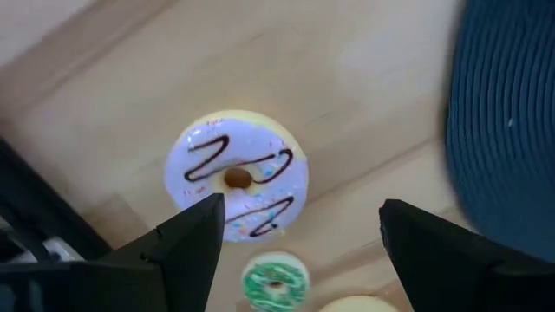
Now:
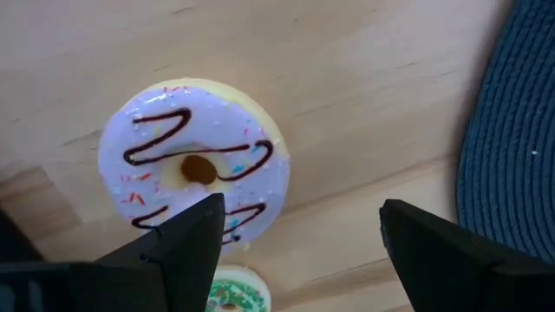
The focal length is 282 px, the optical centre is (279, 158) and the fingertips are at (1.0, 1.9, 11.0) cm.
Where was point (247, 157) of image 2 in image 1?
[274, 163]
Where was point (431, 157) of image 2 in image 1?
[423, 139]
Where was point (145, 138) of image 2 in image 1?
[198, 161]
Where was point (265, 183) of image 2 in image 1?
[290, 181]
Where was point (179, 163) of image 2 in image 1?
[222, 175]
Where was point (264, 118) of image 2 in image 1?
[282, 132]
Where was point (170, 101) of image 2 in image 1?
[212, 131]
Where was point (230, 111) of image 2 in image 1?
[257, 131]
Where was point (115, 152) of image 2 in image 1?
[178, 174]
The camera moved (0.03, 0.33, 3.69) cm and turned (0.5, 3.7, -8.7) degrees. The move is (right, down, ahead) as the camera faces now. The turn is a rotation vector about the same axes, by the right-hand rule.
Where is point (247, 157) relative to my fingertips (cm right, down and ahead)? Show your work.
Same point in image 1: (274, 163)
Lens distortion: small
Without the rotation = (274, 163) rotated by (-0.5, -3.7, 8.7) degrees = (255, 163)
Parallax in x = 255 - 247 = 8 px, too small to triangulate
Depth ~ 11.4 cm
Right of the camera = (x - centre x) * depth / focal length = (247 - 279) * 11.4 / 282 = -1.3 cm
Down from the camera = (y - centre y) * depth / focal length = (157 - 158) * 11.4 / 282 = 0.0 cm
From the fingertips = (right, down, depth) - fingertips = (-1.3, 0.0, 11.4) - (1.0, 1.9, 11.0) = (-2.3, -1.9, 0.4) cm
Would closing now pinch that exact spot? maybe
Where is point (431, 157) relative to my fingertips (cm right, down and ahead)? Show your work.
Same point in image 1: (423, 139)
Lens distortion: small
Without the rotation = (423, 139) rotated by (-0.5, -3.7, 8.7) degrees = (402, 162)
Parallax in x = 402 - 431 = -29 px
Pixels from centre = 402 - 279 = 123 px
Depth = (focal length * move right - pixels from centre * move ahead) / parallax = (282 * 0.03 - 123 * 3.69) / (-29) = (8.46 - 453.87) / (-29) = -445.41 / (-29) = 15.4 cm
Right of the camera = (x - centre x) * depth / focal length = (431 - 279) * 15.4 / 282 = 8.3 cm
Down from the camera = (y - centre y) * depth / focal length = (157 - 158) * 15.4 / 282 = -0.1 cm
From the fingertips = (right, down, depth) - fingertips = (8.3, -0.1, 15.4) - (1.0, 1.9, 11.0) = (7.3, -2.0, 4.4) cm
Would closing now pinch that exact spot? no
